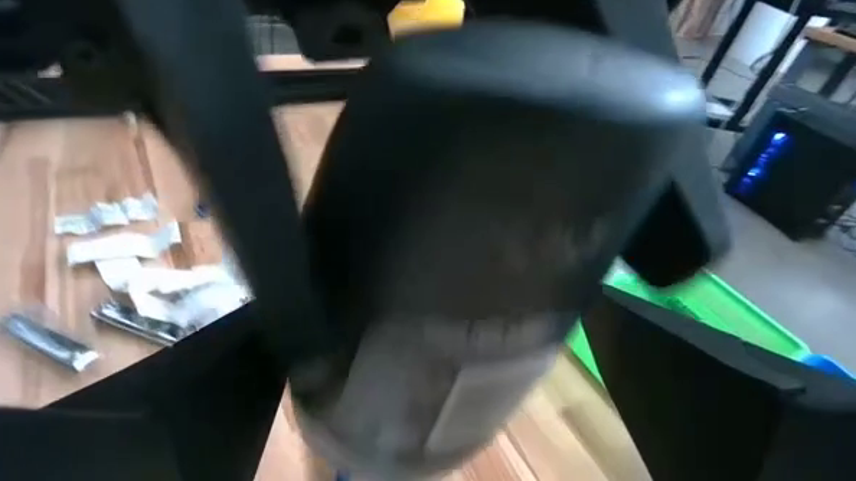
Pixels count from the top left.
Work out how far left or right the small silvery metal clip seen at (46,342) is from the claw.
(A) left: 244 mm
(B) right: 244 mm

A

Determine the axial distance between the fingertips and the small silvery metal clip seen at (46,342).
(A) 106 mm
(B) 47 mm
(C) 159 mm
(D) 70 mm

C

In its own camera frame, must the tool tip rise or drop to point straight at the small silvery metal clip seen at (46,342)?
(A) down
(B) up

A

